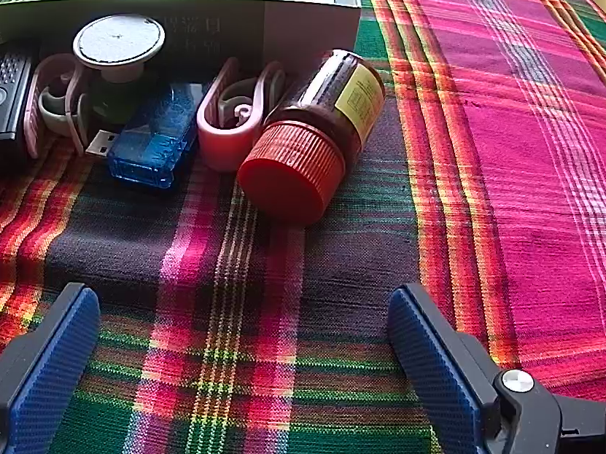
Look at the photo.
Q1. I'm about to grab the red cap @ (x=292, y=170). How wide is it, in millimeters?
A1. Somewhere near 26 millimeters.

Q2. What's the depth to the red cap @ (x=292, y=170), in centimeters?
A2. Estimated at 11.9 centimeters.

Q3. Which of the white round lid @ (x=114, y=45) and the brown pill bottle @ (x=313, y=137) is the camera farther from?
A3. The more distant is the white round lid.

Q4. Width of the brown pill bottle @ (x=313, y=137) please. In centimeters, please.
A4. Around 2.9 centimeters, I'd say.

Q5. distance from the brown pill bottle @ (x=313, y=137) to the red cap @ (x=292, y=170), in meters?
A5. Straight line: 0.013 meters.

